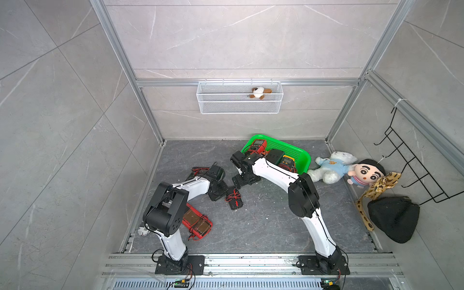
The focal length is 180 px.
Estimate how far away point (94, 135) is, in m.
0.691
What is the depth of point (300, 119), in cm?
114.4
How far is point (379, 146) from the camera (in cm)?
82.9
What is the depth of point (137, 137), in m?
0.999
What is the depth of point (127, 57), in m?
0.853
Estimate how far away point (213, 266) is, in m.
0.761
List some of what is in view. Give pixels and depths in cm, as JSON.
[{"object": "black fabric bag", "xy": [398, 216], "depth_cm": 67.1}, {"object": "small brown white plush", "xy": [257, 92], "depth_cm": 89.0}]
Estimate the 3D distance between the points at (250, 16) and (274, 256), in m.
1.028
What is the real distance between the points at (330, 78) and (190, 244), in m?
1.087
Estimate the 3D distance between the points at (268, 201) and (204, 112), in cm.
59.6
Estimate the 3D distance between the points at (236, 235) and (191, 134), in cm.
73.0
